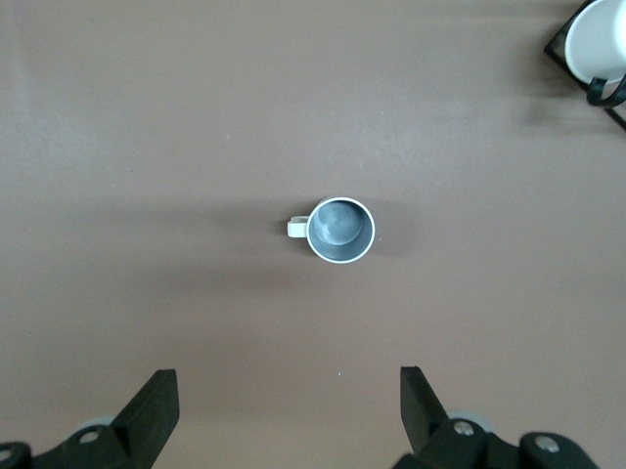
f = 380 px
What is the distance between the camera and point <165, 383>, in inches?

5.4 in

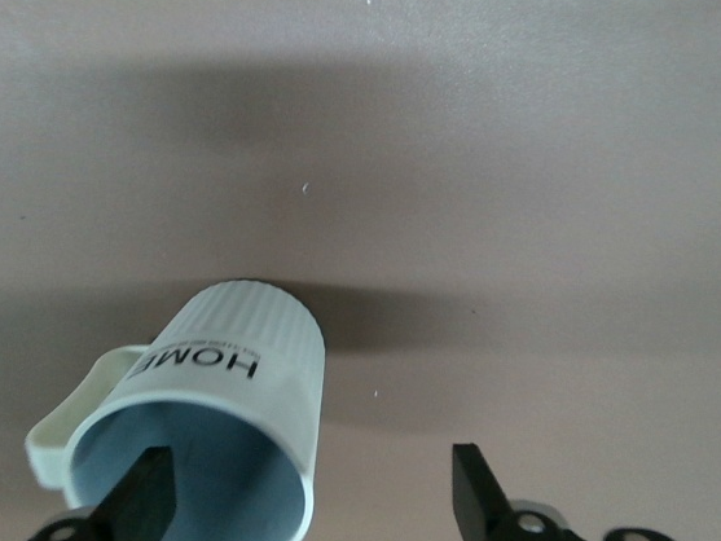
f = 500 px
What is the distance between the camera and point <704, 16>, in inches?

7.6 in

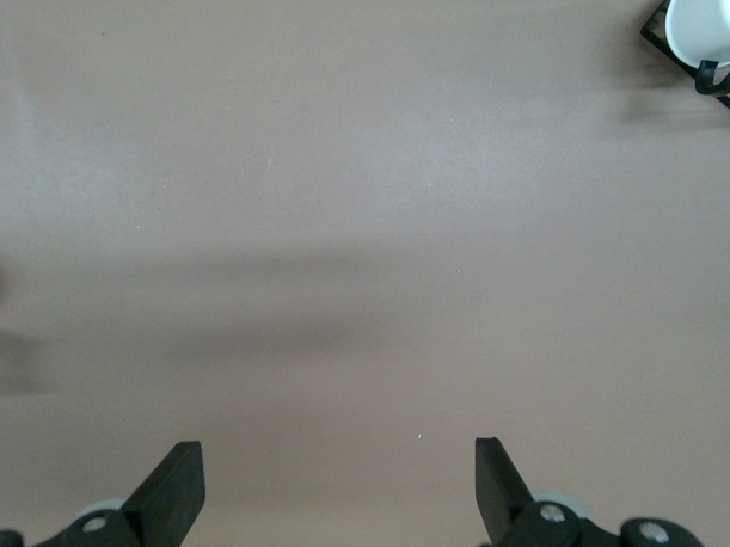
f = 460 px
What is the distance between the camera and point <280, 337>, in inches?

23.3 in

